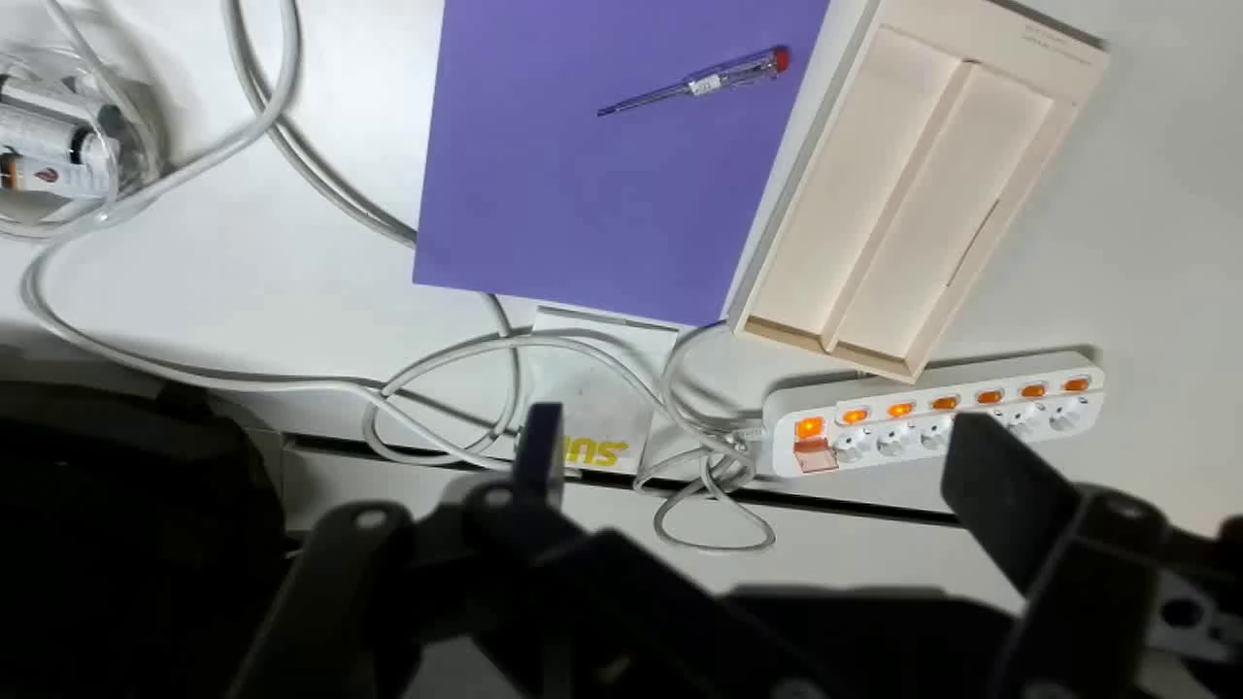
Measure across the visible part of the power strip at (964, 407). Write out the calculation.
Physical size ~ 32.2 cm
Edges: (770, 436), (1103, 388)
Apparent size = sqrt((1103 - 770)**2 + (436 - 388)**2) = 336 px
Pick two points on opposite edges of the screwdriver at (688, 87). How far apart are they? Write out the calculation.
Physical size ~ 14.2 cm
Edges: (597, 114), (789, 58)
Apparent size = sqrt((789 - 597)**2 + (114 - 58)**2) = 200 px
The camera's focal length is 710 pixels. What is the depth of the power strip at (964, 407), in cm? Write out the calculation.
Distance = focal length * physical size / apparent size = 710 * 32.2 / 336 = 68.0 cm
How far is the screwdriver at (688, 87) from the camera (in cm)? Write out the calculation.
Distance = focal length * physical size / apparent size = 710 * 14.2 / 200 = 50.4 cm
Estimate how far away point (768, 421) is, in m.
0.66
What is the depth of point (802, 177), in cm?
54.5
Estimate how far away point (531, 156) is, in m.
0.53
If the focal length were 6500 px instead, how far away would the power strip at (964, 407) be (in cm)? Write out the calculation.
Distance = focal length * physical size / apparent size = 6500 * 32.2 / 336 = 622.9 cm
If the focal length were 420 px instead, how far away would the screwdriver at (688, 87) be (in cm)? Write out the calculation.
Distance = focal length * physical size / apparent size = 420 * 14.2 / 200 = 29.8 cm
